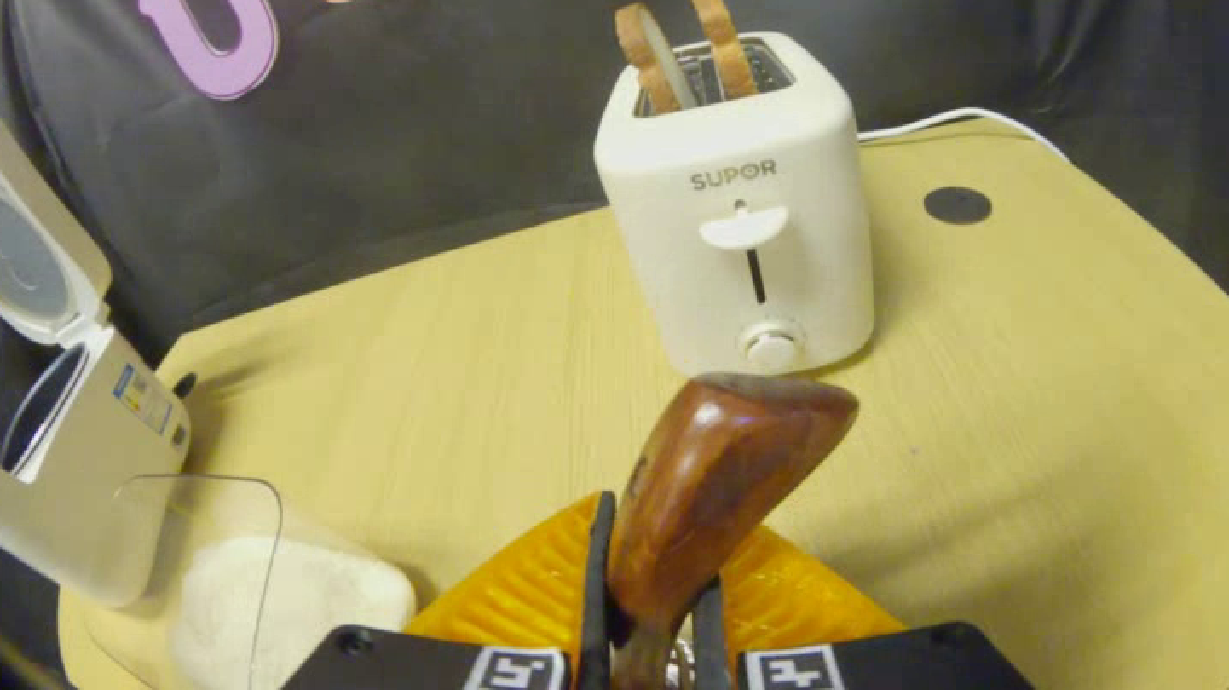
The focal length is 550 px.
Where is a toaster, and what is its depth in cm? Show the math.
Position in the image: (742, 217)
Endpoints: (611, 205), (860, 174)
Apparent size = sqrt((860 - 611)**2 + (205 - 174)**2) = 251 px
Real size ~ 11.6 cm
Distance = focal length * real size / apparent size = 550 * 11.6 / 251 = 25.4 cm
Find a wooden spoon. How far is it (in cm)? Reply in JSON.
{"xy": [699, 506], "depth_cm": 8.0}
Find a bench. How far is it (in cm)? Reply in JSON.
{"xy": [1100, 387], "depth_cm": 22.3}
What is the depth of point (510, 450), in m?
0.316
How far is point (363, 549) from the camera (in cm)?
27.1
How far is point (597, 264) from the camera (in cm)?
46.2
